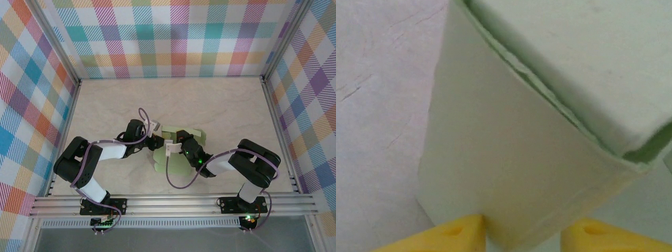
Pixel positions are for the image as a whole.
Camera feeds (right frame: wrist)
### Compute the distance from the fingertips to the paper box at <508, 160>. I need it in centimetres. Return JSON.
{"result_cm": 4.1}

